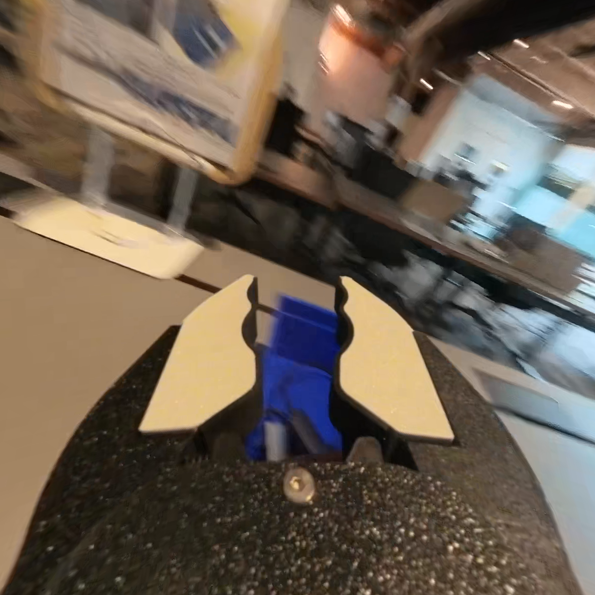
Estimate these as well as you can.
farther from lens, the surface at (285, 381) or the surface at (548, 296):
surface at (548, 296)
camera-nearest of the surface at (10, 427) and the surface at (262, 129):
surface at (10, 427)
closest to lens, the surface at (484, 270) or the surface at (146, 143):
surface at (146, 143)
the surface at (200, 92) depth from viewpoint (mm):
404
